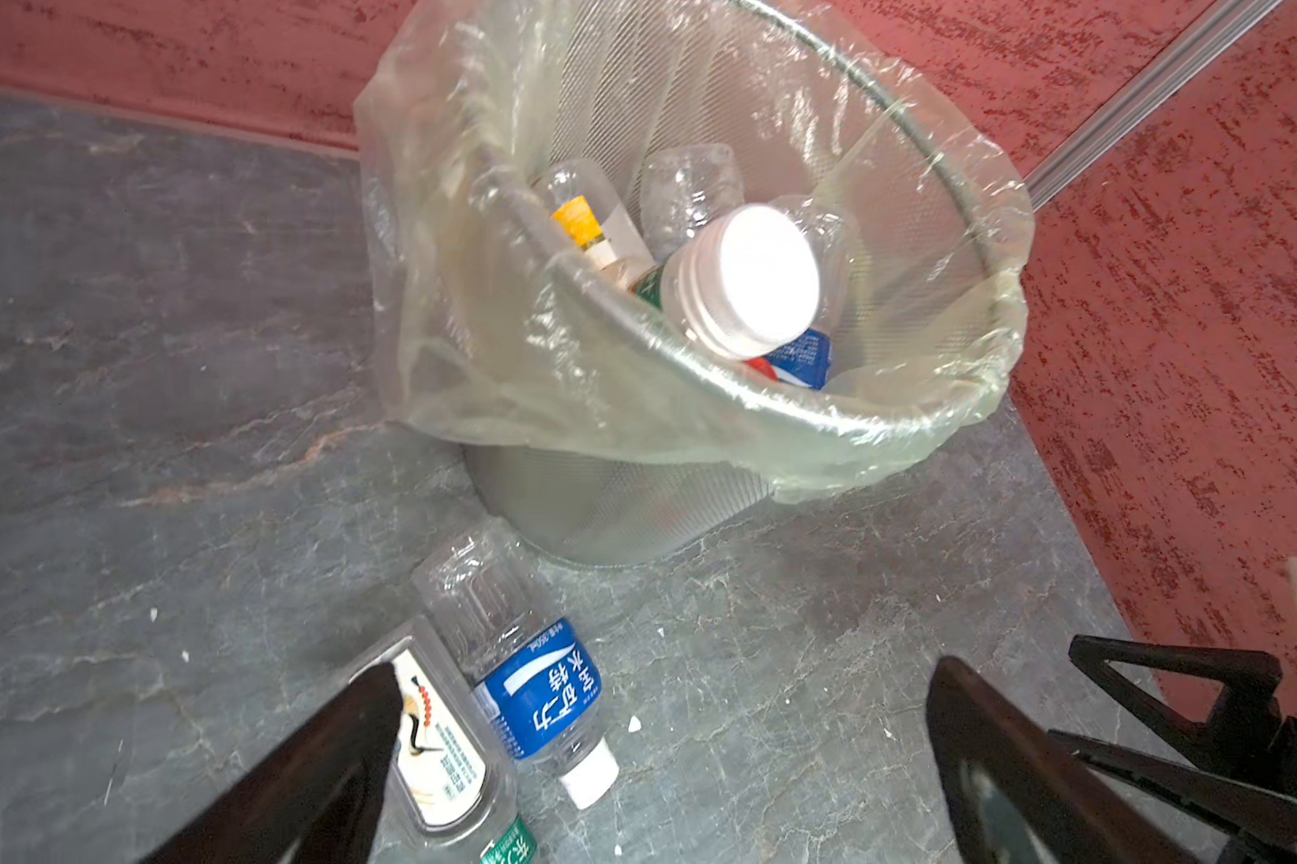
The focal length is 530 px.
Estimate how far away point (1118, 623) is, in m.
0.60
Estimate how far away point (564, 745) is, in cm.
30.6
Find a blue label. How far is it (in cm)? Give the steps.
Location: (539, 691)
Edge pixels: (512, 655), (569, 725)
Size in pixels = sqrt((569 - 512)^2 + (725 - 655)^2) = 90 px
True size ≈ 4.8 cm
Depth = focal length * true size / size in pixels = 530 * 4.8 / 90 = 28.3 cm
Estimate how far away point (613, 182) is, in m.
0.35
